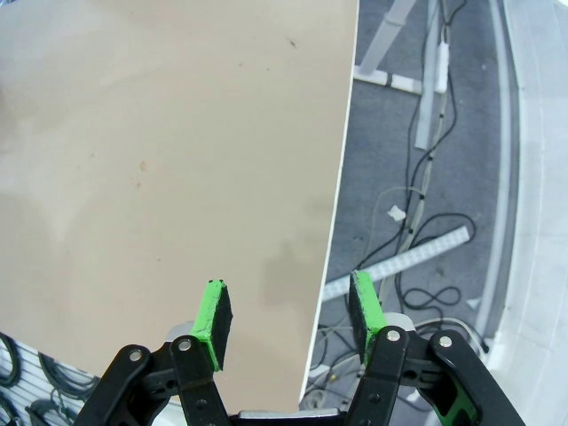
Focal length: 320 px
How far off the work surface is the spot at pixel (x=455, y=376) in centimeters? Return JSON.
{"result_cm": 26.7}
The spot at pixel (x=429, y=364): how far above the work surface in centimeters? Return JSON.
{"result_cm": 25.7}
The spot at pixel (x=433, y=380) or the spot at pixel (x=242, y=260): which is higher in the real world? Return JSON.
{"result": "spot at pixel (x=433, y=380)"}
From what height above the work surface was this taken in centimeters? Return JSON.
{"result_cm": 35.2}
